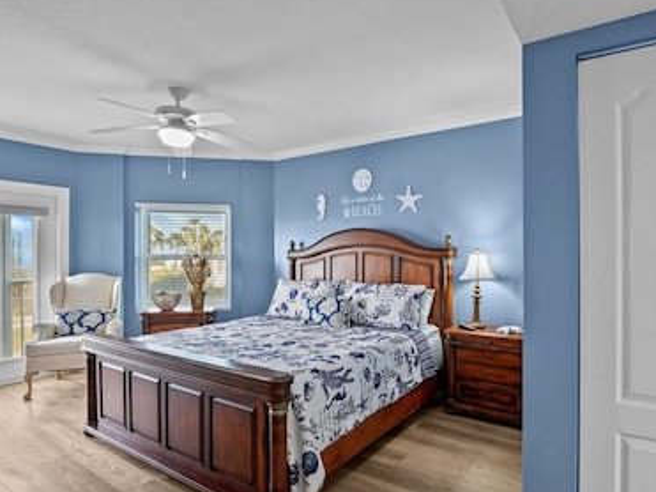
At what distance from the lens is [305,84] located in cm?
344

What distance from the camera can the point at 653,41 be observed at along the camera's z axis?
148cm

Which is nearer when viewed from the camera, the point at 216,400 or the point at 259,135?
the point at 216,400

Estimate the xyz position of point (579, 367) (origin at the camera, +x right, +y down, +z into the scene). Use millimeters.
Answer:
(934, 449, 1572)

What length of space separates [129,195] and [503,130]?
4.18 meters

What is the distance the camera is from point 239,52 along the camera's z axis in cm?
292

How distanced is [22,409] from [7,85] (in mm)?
2603

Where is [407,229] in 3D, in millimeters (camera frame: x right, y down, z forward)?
(824, -163, 4491)

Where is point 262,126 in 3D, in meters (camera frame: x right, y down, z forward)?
(-0.61, -1.17, 4.57)

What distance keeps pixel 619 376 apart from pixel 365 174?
3631 mm

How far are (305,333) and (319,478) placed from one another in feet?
4.80

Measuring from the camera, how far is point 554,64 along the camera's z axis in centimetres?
166

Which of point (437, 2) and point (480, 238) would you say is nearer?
point (437, 2)

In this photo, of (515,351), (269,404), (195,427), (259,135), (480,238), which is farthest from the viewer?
(259,135)

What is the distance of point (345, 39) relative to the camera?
2.73m

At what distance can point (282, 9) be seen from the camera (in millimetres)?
2410

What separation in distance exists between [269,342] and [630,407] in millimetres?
2326

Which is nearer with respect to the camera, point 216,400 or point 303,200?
point 216,400

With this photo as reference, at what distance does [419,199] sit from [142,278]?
3371 mm

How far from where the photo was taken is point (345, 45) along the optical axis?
9.18 feet

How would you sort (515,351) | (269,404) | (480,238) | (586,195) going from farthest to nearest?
1. (480,238)
2. (515,351)
3. (269,404)
4. (586,195)

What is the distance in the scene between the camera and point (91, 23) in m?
2.64

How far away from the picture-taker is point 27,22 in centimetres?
267
